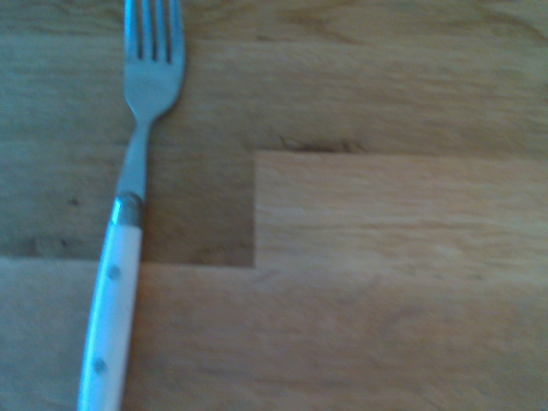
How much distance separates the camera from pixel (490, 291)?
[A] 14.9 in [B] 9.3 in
B
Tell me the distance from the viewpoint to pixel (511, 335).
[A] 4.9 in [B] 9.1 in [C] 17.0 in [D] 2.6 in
B
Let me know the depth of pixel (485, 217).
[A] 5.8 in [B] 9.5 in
B
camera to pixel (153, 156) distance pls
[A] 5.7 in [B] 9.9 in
B
